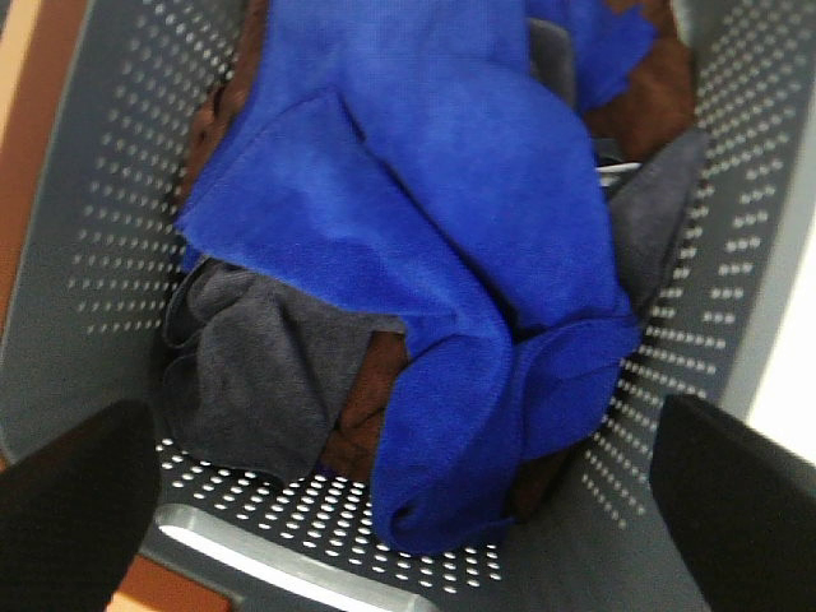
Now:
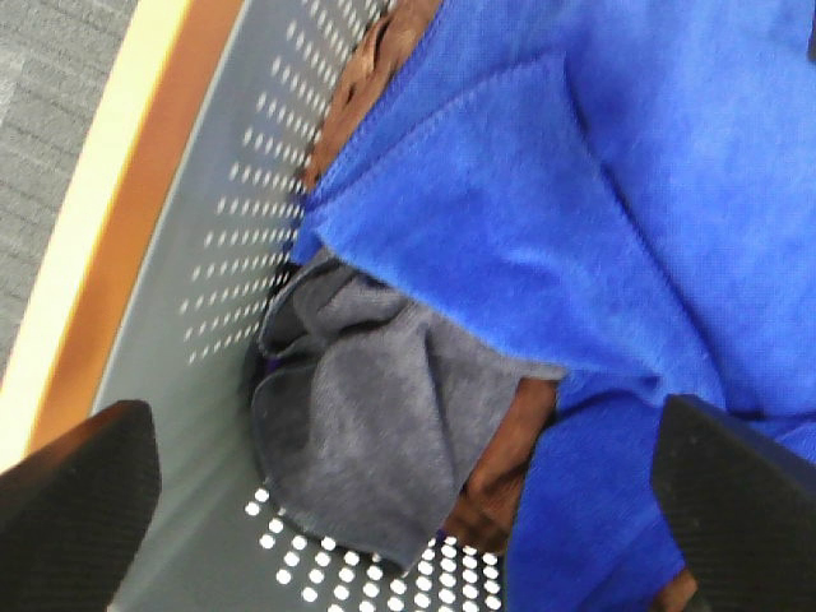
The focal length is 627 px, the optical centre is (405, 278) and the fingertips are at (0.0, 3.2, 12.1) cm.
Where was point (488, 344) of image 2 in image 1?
[326, 303]
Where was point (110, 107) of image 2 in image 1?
out of view
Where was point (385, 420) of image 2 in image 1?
[258, 372]
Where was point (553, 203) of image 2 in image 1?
[345, 189]
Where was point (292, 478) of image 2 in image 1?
[189, 424]
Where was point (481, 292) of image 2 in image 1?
[310, 262]
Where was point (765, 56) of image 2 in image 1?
[470, 69]
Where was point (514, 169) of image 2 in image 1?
[314, 170]
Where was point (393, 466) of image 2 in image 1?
[272, 409]
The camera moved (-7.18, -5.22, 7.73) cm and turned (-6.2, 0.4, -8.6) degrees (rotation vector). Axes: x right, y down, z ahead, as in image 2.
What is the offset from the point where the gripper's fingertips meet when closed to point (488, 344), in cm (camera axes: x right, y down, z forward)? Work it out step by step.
In image 1: (326, 303)
Lens distortion: small
Corrected for the turn = (326, 303) rotated by (6.2, -0.4, 8.6) degrees = (324, 223)
Shift in x = 324 - 488 = -164 px
Pixels from centre = 324 - 405 = -81 px
Depth = (focal length * move right - pixels from centre * move ahead) / shift = (627 * (-7.18) - (-81) * 7.73) / (-164) = (-4501.86 - (-626.13)) / (-164) = -3875.73 / (-164) = 23.6 cm
Right of the camera = (x - centre x) * depth / focal length = (488 - 405) * 23.6 / 627 = 3.1 cm
Down from the camera = (y - centre y) * depth / focal length = (344 - 278) * 23.6 / 627 = 2.5 cm
Offset = (right, down, depth) - fingertips = (3.1, 2.5, 23.6) - (0.0, 3.2, 12.1) = (3.1, -0.7, 11.5) cm
Between the fingers? no
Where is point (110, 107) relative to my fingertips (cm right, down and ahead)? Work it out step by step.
In image 1: out of view, so can't triangulate
Estimated depth: about 12.3 cm
Right of the camera = (x - centre x) * depth / focal length = (110 - 405) * 12.3 / 627 = -5.8 cm
Down from the camera = (y - centre y) * depth / focal length = (107 - 278) * 12.3 / 627 = -3.4 cm
Offset = (right, down, depth) - fingertips = (-5.8, -3.4, 12.3) - (0.0, 3.2, 12.1) = (-5.8, -6.6, 0.2) cm
Between the fingers? no
